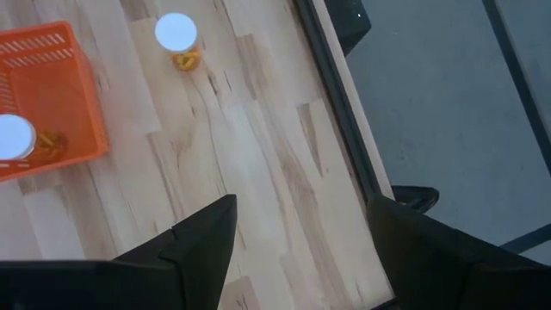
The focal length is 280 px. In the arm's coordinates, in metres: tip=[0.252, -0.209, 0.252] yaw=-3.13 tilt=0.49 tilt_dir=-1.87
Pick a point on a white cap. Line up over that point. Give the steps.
White cap: pixel (176, 34)
Where the gripper would land: (252, 192)
Offset right in the image ≈ -0.091 m
Offset up in the image ≈ 0.173 m
Image right, in the arm's axes = (cos(yaw), sin(yaw)) = (cos(-3.13), sin(-3.13)) = (-1.000, -0.012)
Image up, in the arm's axes = (-sin(yaw), cos(yaw)) = (0.012, -1.000)
Move = offset right * image right + offset up * image up = -0.091 * (-1.000, -0.012) + 0.173 * (0.012, -1.000) = (0.093, -0.172) m
Target = tip + move = (0.252, -0.209) + (0.093, -0.172) = (0.345, -0.381) m
Length of the move = sqrt(0.093^2 + (-0.172)^2) = 0.196 m
Lined up already (within 0.02 m)? 0.196 >= 0.02, so no
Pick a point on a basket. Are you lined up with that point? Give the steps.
Basket: pixel (48, 94)
Where the gripper would land: (252, 192)
Offset right in the image ≈ -0.255 m
Offset up in the image ≈ 0.120 m
Image right, in the arm's axes = (cos(yaw), sin(yaw)) = (cos(-3.13), sin(-3.13)) = (-1.000, -0.012)
Image up, in the arm's axes = (-sin(yaw), cos(yaw)) = (0.012, -1.000)
Move = offset right * image right + offset up * image up = -0.255 * (-1.000, -0.012) + 0.120 * (0.012, -1.000) = (0.256, -0.117) m
Target = tip + move = (0.252, -0.209) + (0.256, -0.117) = (0.508, -0.326) m
Length of the move = sqrt(0.256^2 + (-0.117)^2) = 0.281 m
Lined up (within 0.02 m)? 0.281 >= 0.02, so no
